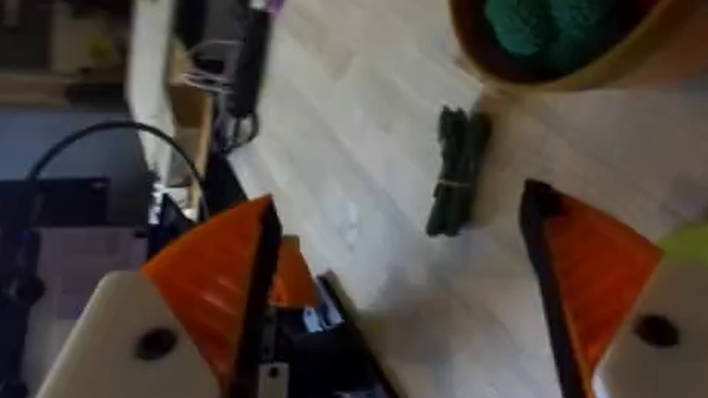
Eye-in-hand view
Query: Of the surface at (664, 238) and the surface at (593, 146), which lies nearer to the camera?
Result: surface at (664, 238)
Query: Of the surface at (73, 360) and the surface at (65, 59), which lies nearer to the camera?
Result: surface at (73, 360)
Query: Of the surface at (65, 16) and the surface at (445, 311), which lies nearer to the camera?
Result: surface at (445, 311)
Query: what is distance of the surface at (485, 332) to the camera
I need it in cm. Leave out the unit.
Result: 40.9
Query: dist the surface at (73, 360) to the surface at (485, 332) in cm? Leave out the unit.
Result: 33.5
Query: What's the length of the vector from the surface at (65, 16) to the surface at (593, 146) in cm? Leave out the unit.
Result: 355.6
